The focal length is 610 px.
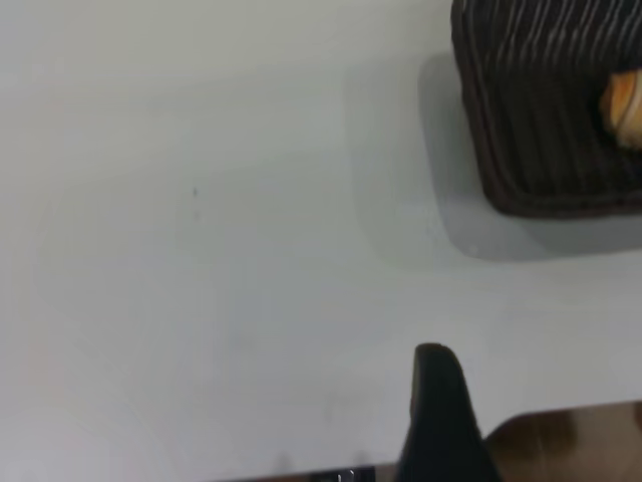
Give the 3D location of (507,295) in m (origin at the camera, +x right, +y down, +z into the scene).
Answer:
(0.139, 0.037, 0.476)

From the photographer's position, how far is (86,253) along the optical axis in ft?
1.60

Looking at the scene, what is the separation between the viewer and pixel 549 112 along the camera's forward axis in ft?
1.72

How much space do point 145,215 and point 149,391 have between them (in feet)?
0.46

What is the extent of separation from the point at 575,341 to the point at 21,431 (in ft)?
1.34

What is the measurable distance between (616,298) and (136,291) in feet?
1.21

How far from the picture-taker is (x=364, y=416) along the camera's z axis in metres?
0.45

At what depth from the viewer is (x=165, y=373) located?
1.498 feet

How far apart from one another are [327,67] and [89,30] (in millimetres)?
218

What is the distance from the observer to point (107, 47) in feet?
1.82

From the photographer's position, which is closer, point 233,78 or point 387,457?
point 387,457

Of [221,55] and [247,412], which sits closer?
[247,412]

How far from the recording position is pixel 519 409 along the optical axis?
10.0 centimetres

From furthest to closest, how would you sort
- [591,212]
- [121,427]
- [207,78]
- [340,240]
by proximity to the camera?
[207,78]
[340,240]
[121,427]
[591,212]

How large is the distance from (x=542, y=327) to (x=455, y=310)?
0.07m

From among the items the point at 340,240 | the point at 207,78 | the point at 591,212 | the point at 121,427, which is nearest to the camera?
the point at 591,212

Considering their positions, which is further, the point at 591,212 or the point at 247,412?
the point at 247,412

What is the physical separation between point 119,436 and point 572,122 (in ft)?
1.43

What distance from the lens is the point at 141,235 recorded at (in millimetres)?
494

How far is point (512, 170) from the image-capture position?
0.51 meters

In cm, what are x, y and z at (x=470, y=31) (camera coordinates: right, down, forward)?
(10.3, -15.6, 44.5)

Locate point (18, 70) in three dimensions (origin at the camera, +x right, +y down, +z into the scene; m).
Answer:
(-0.273, -0.157, 0.548)

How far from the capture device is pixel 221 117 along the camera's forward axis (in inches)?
20.92
